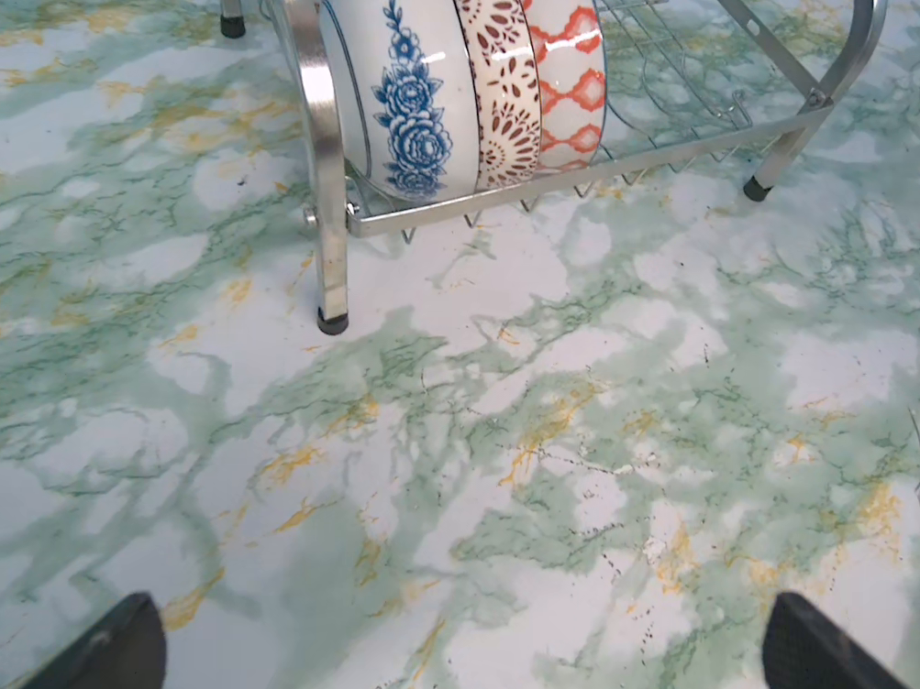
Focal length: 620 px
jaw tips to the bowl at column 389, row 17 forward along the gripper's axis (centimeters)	19.1
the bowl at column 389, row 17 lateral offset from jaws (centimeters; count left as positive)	2.4
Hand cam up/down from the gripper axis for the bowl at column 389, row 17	up
